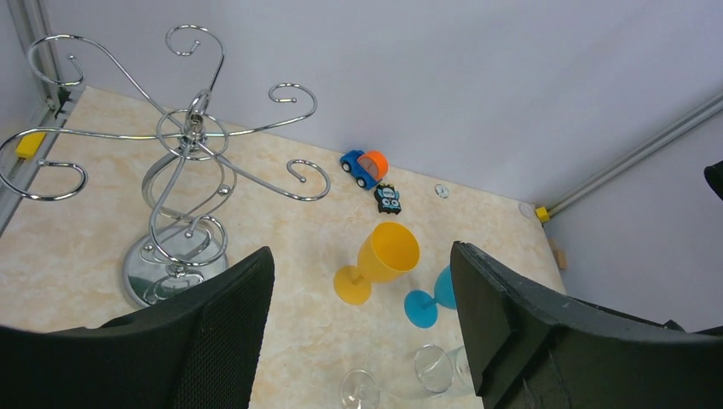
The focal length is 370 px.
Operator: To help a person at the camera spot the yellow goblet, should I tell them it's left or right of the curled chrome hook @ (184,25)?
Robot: right
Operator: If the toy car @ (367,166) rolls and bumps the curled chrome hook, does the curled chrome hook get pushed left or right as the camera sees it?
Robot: left
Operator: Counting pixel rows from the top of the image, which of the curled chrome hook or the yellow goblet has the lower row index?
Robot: the curled chrome hook
